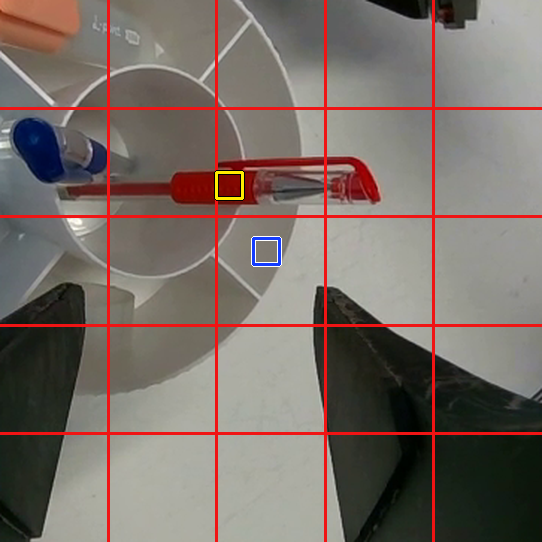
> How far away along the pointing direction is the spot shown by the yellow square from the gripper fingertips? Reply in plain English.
3.7cm.
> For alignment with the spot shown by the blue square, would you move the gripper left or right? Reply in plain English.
Hmm, right.
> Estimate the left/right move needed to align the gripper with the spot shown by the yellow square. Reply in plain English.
I'd say 0.9cm to the right.
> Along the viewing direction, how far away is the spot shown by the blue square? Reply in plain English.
Somewhere near 23.1cm.
